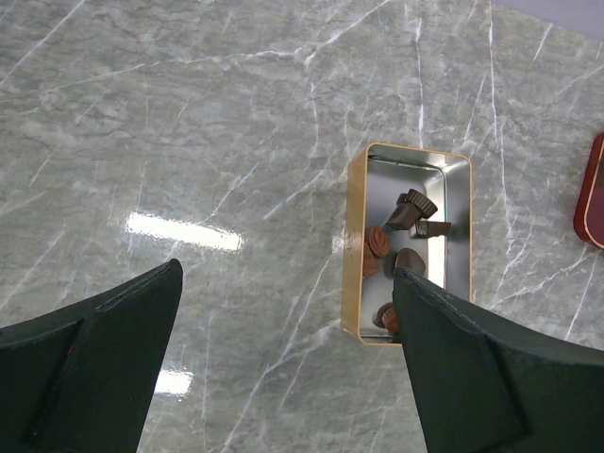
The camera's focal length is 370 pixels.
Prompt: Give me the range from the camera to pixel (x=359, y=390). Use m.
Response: 0.37 metres

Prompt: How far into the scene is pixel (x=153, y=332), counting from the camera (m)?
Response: 0.12 metres

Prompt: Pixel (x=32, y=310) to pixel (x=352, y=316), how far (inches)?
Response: 11 inches

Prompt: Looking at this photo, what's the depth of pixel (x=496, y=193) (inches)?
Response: 17 inches

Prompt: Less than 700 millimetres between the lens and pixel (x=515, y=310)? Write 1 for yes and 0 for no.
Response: 1

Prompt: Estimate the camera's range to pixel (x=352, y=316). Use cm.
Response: 35 centimetres

